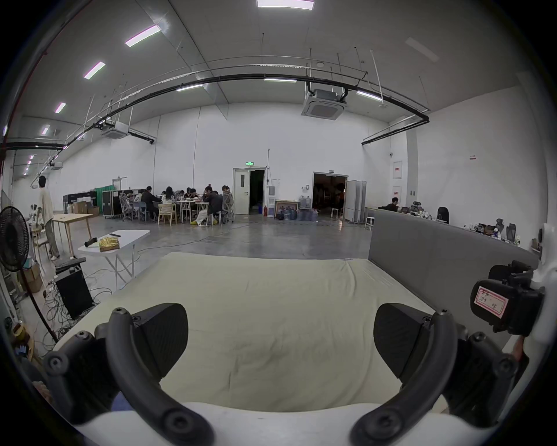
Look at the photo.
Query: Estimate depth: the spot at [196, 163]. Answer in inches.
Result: 263.6in
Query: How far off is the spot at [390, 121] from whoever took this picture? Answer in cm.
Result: 624.1cm
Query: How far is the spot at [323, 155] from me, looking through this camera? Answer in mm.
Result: 6865mm
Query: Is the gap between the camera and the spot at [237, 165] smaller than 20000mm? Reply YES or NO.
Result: YES
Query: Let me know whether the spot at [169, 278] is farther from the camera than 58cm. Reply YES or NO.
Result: YES
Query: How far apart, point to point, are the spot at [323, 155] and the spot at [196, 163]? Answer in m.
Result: 5.828m
